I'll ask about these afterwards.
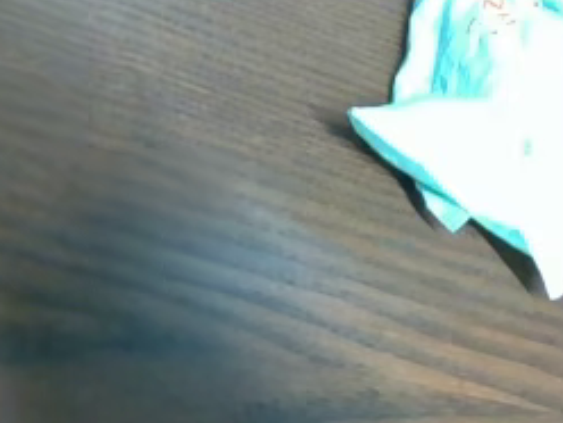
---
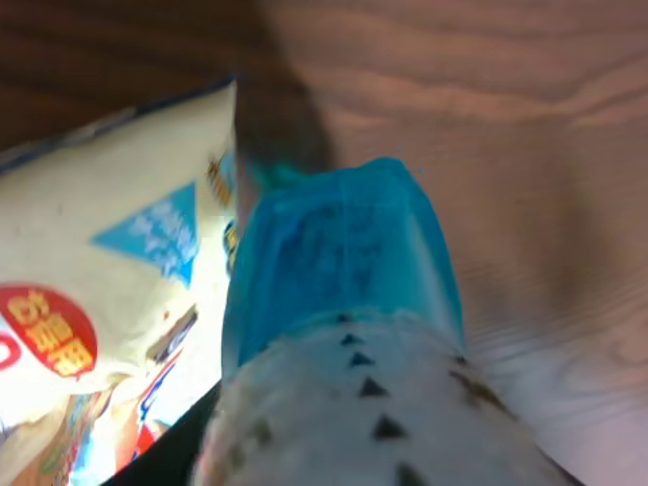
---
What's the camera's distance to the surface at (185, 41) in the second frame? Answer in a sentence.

From the look of it, the surface at (185, 41) in the second frame is 16.8 cm from the camera.

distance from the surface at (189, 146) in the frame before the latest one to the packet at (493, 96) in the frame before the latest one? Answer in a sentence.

The 3D distance between the surface at (189, 146) in the frame before the latest one and the packet at (493, 96) in the frame before the latest one comes to 9.3 cm.

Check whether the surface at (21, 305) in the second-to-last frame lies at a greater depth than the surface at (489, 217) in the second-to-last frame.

Nope

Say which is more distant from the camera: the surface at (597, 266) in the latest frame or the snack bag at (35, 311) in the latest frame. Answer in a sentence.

Measured from the camera, the farther of the surface at (597, 266) in the latest frame and the snack bag at (35, 311) in the latest frame is the surface at (597, 266) in the latest frame.

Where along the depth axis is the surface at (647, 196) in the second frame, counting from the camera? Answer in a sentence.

The scene depth at the surface at (647, 196) in the second frame is 34.0 cm.

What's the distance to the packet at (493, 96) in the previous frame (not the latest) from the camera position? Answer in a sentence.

Seen from the camera, the packet at (493, 96) in the previous frame (not the latest) lies at a depth of 22.9 cm.

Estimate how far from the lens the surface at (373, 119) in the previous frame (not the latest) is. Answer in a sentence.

The range from the camera to the surface at (373, 119) in the previous frame (not the latest) is 21.5 cm.

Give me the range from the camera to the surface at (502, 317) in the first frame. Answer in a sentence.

Relative to the camera, the surface at (502, 317) in the first frame sits at a depth of 23.2 cm.

